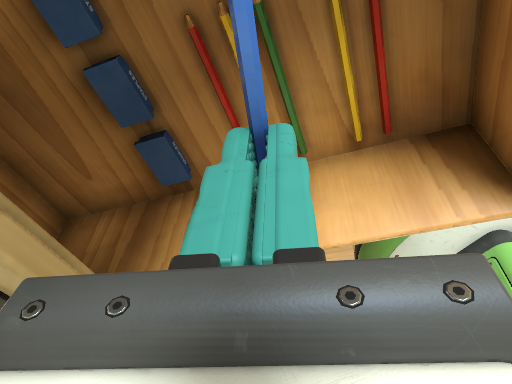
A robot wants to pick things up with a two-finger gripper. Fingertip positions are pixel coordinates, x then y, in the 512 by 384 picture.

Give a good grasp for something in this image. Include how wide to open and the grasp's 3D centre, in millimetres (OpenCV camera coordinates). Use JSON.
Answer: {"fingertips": [[96, 99], [150, 80]], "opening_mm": 59, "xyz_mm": [-122, -94, 316]}

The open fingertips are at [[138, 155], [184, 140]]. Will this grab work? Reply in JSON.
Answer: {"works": true}

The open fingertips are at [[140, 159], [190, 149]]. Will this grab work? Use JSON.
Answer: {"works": true}

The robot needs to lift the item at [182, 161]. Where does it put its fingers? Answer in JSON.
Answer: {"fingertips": [[142, 162], [190, 149]]}

